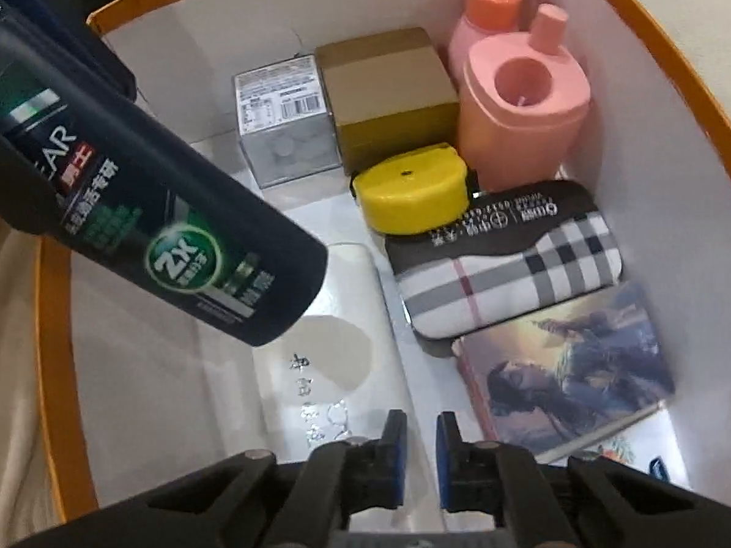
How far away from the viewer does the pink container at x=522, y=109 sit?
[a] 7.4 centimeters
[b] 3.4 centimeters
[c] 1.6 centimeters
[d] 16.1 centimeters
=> [d]
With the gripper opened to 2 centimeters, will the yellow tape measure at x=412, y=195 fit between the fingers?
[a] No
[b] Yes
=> [a]
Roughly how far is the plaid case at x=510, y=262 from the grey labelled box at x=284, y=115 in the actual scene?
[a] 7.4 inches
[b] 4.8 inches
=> [b]
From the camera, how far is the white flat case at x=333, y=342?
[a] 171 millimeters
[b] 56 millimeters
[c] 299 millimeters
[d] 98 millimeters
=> [a]
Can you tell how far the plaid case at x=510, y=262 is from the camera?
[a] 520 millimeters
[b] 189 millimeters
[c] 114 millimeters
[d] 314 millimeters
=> [b]
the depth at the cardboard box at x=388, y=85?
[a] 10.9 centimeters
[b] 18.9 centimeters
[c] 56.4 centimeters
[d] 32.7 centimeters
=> [b]
